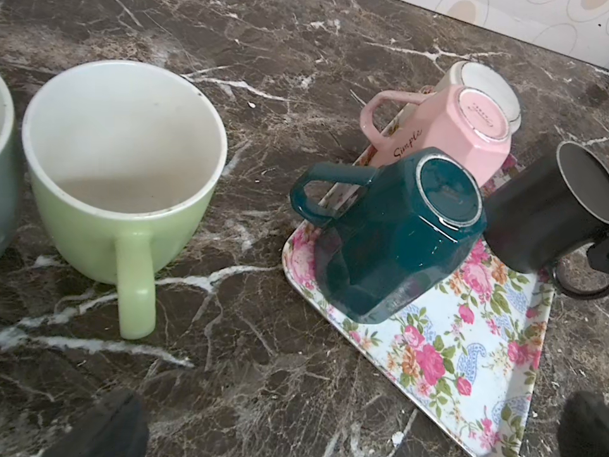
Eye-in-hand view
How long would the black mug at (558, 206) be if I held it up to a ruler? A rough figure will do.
That's around 13 cm.
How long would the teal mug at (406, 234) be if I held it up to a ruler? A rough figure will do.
That's around 12 cm.
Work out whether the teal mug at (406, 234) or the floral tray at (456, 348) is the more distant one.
The floral tray is further.
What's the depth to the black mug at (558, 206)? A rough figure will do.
Its depth is about 35 cm.
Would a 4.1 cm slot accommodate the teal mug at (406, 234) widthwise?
No.
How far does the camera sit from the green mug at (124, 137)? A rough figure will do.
It's roughly 23 cm from the lens.
